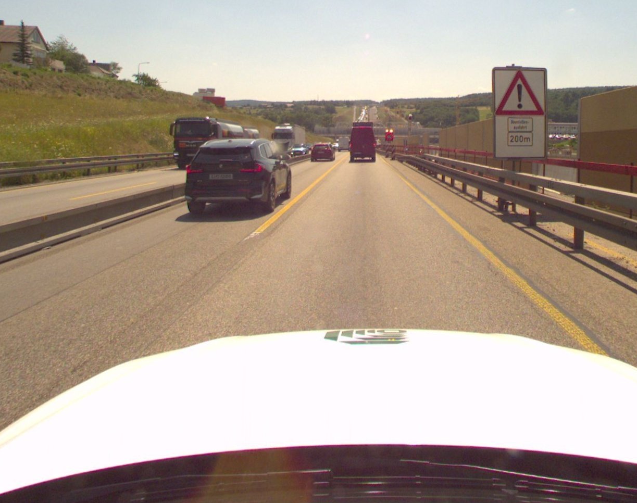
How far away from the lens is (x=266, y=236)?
834cm

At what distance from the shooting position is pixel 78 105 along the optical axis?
56.7 metres

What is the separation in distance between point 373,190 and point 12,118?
36.2 meters

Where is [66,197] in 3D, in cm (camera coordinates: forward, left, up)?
(1592, 751, 170)

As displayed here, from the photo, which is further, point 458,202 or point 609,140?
point 609,140

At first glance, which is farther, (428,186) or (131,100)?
(131,100)

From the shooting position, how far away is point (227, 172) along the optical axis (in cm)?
1011

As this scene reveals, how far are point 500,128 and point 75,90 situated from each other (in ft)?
222

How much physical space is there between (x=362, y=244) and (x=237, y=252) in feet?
5.86

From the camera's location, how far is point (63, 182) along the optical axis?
21.2m

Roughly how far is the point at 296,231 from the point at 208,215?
2.83 meters

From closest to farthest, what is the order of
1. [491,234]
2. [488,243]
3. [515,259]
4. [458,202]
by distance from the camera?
[515,259] < [488,243] < [491,234] < [458,202]

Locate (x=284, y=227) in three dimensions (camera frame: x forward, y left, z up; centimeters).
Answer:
(925, 58, 45)

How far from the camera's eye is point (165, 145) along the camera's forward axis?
151 ft

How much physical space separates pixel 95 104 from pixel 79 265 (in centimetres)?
6186

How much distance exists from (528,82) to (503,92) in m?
0.59

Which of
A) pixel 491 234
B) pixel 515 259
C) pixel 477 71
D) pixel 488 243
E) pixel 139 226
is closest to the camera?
pixel 515 259

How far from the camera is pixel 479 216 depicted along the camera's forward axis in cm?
1009

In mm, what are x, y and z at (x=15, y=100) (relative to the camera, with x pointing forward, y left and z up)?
(50236, 29563, 14713)

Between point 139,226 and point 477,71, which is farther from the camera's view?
point 477,71

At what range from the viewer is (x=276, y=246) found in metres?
7.65

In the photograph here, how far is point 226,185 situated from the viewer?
10059 mm

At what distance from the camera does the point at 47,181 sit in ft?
70.7
